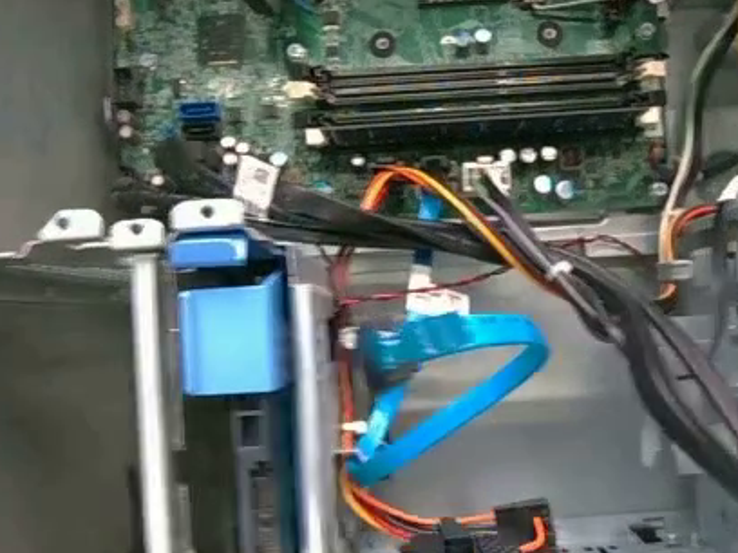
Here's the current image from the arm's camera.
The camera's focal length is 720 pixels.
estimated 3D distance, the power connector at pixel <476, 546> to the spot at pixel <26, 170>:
18.9 centimeters
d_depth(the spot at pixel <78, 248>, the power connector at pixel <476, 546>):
4.1 centimeters
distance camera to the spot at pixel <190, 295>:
17.8 centimeters
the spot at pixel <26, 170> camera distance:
24.5 centimeters
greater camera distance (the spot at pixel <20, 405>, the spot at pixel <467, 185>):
the spot at pixel <467, 185>
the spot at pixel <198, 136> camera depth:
31.9 centimeters
